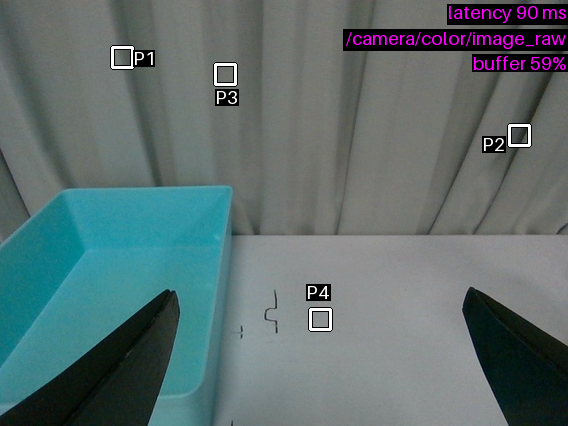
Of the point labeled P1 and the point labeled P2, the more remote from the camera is the point labeled P2.
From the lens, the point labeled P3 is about 44cm away.
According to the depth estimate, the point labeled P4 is 43cm from the camera.
